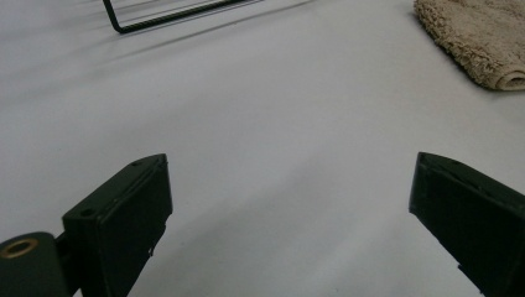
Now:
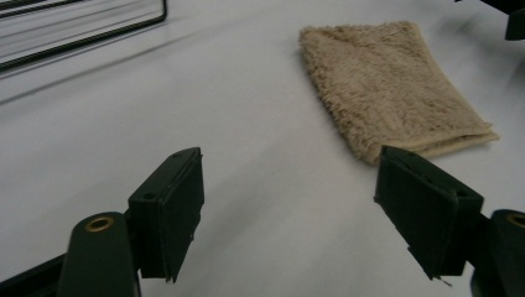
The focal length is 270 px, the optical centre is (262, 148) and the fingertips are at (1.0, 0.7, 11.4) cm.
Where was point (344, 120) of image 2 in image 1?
[467, 53]
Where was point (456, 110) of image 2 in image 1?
out of view
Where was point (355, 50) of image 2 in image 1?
[464, 8]
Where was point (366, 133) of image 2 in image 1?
[490, 59]
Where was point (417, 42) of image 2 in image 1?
[519, 4]
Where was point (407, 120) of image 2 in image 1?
[521, 56]
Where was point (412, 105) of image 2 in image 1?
[523, 46]
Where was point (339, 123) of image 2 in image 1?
[461, 57]
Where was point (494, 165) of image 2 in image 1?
out of view
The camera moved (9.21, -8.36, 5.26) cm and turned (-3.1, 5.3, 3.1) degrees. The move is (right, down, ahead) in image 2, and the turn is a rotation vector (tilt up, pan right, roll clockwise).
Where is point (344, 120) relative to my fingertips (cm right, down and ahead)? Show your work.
In image 1: (467, 53)
Lens distortion: small
Without the rotation = (467, 53) rotated by (3.1, -5.3, -3.1) degrees = (428, 33)
Disparity in y = 33 − 120 = -87 px
Pixels from centre = 33 − 148 = -115 px
Depth = (focal length × move down − pixels from centre × move ahead) ÷ disparity = (270 × (-8.36) − (-115) × 5.26) ÷ (-87) = (-2257.2 − (-604.9)) ÷ (-87) = -1652.3 ÷ (-87) = 19.0 cm
Right of the camera = (x − centre x) × depth ÷ focal length = (344 − 262) × 19.0 ÷ 270 = 5.8 cm
Down from the camera = (y − centre y) × depth ÷ focal length = (120 − 148) × 19.0 ÷ 270 = -2.0 cm
From the fingertips = (right, down, depth) − fingertips = (5.8, -2.0, 19.0) − (1.0, 0.7, 11.4) = (4.8, -2.7, 7.6) cm
Between the fingers? no
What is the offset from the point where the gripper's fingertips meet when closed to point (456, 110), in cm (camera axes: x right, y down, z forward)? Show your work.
In image 1: out of view, so can't triangulate
Depth ≈ 20.6 cm
Right of the camera = (x − centre x) × depth ÷ focal length = (456 − 262) × 20.6 ÷ 270 = 14.8 cm
Down from the camera = (y − centre y) × depth ÷ focal length = (110 − 148) × 20.6 ÷ 270 = -2.9 cm
From the fingertips = (right, down, depth) − fingertips = (14.8, -2.9, 20.6) − (1.0, 0.7, 11.4) = (13.8, -3.6, 9.2) cm
Between the fingers? no
